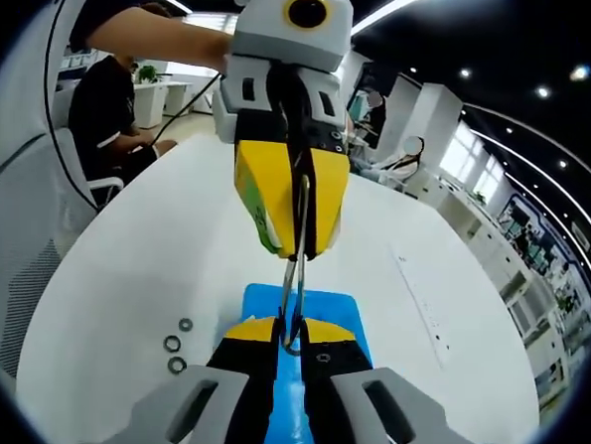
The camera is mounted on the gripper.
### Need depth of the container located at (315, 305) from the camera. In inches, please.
8.7 inches

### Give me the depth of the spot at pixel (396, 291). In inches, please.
13.2 inches

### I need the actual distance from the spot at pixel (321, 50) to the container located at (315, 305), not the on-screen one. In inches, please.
9.3 inches

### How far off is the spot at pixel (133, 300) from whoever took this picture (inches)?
6.8 inches

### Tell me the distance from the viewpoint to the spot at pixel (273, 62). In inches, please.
4.4 inches

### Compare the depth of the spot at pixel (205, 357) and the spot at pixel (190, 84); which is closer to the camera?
The spot at pixel (205, 357)

